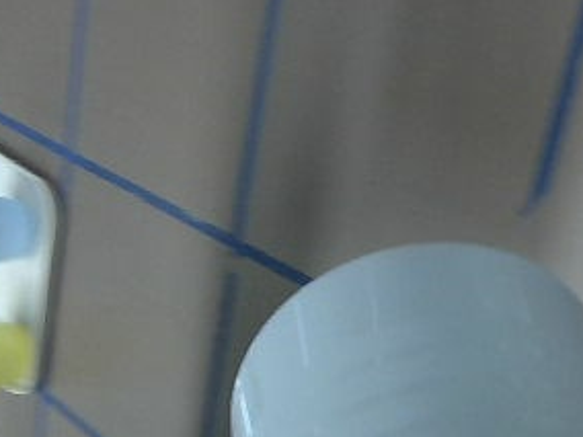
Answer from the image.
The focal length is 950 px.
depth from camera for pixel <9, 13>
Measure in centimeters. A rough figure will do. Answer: approx. 102 cm
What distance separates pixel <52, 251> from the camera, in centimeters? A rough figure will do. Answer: approx. 96 cm
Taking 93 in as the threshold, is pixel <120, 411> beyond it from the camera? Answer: no
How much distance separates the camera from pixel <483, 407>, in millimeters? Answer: approx. 128 mm
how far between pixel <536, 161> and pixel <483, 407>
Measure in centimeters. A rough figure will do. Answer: approx. 44 cm
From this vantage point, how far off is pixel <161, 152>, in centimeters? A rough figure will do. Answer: approx. 86 cm
